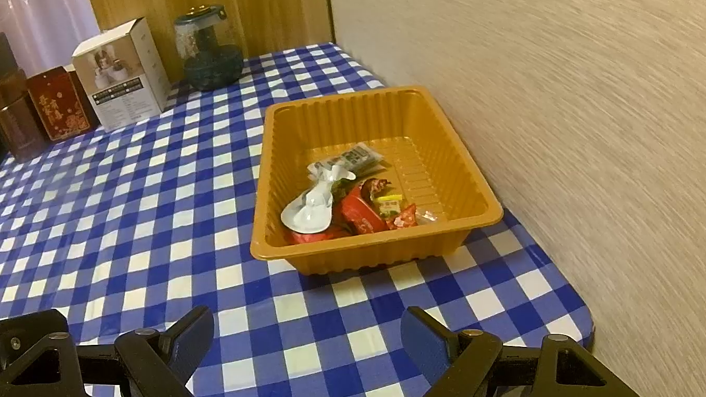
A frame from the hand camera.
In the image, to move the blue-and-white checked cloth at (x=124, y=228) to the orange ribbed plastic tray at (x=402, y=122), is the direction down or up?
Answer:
up
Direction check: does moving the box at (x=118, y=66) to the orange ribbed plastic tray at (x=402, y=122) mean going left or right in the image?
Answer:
right
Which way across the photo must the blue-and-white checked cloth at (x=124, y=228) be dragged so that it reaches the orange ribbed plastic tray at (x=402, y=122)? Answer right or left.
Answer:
right
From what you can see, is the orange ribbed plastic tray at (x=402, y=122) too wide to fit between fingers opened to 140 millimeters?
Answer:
yep
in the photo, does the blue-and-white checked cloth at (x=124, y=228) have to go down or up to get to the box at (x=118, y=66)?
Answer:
up
